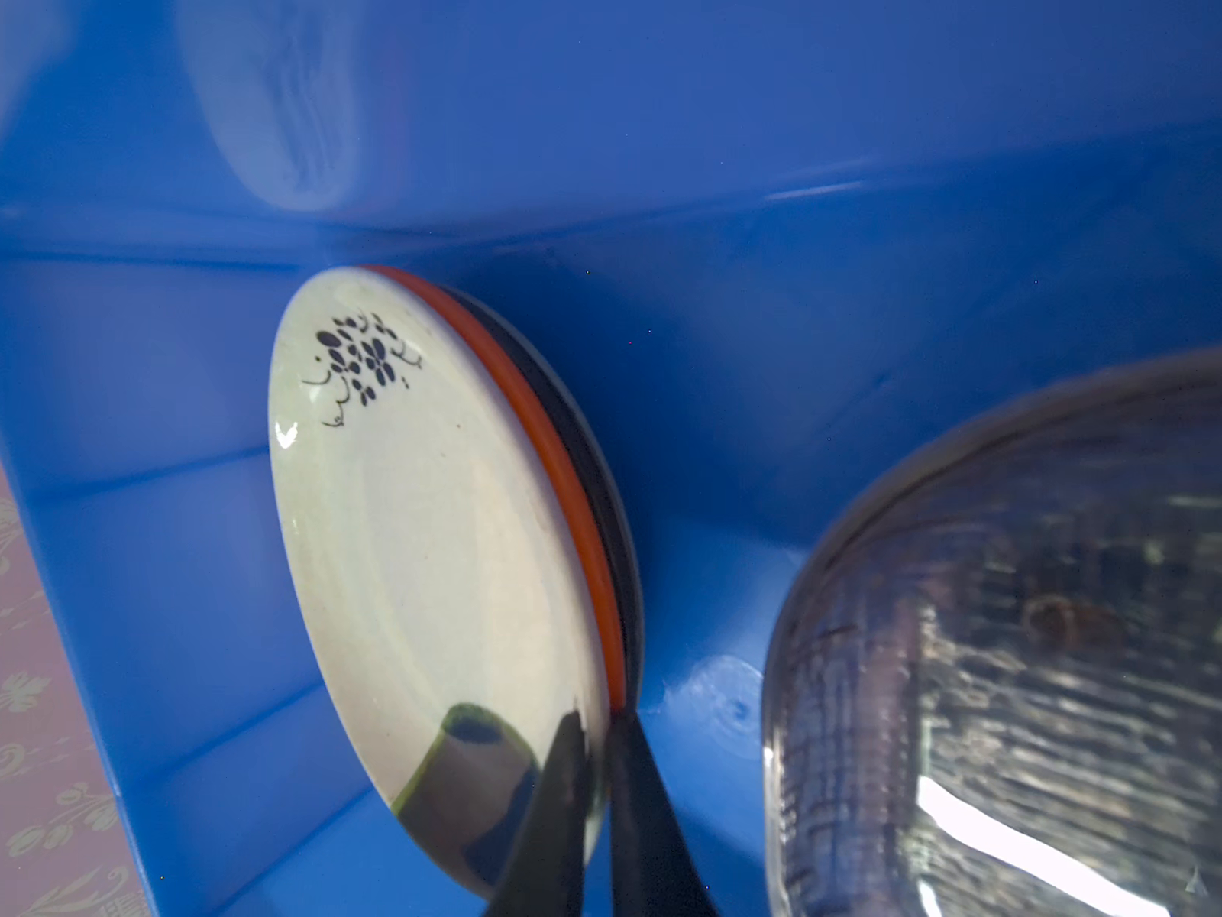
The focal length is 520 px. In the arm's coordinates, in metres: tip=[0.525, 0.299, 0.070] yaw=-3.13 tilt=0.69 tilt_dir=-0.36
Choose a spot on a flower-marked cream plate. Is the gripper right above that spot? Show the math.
Flower-marked cream plate: pixel (441, 571)
Where the gripper would land: (695, 629)
Error right in the image ≈ -0.071 m
Error up in the image ≈ 0.003 m
Image right, in the arm's axes = (cos(yaw), sin(yaw)) = (cos(-3.13), sin(-3.13)) = (-1.000, -0.012)
Image up, in the arm's axes = (-sin(yaw), cos(yaw)) = (0.012, -1.000)
Move = error right · image right + error up · image up = -0.071 · (-1.000, -0.012) + 0.003 · (0.012, -1.000) = (0.071, -0.002) m
New position = tip + move = (0.525, 0.299) + (0.071, -0.002) = (0.596, 0.297) m
Length of the move = √(0.071² + (-0.002)²) = 0.071 m
Lined up (within 0.02 m)? 0.071 ≥ 0.02, so no
